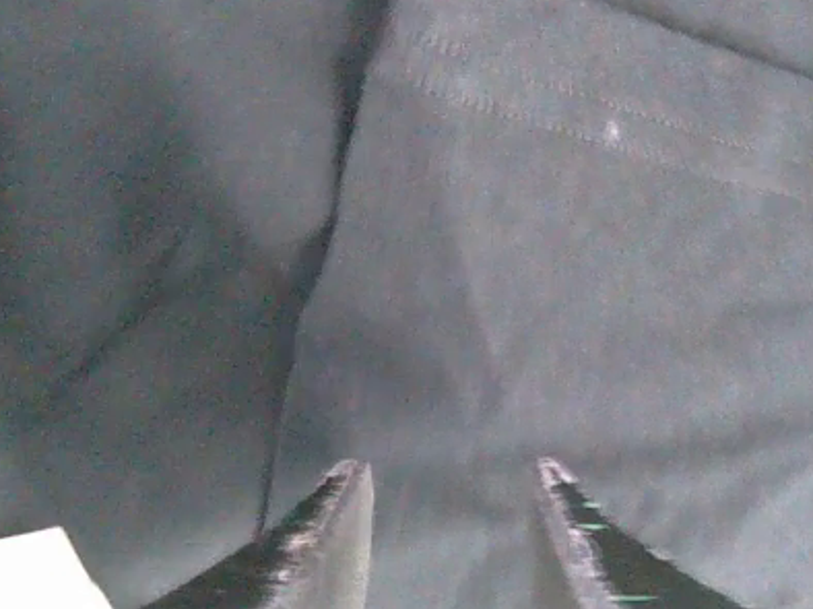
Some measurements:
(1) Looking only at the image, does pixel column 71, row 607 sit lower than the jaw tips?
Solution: yes
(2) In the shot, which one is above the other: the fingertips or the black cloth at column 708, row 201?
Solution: the black cloth at column 708, row 201
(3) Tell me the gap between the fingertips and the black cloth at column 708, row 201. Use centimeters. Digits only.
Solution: 7.8
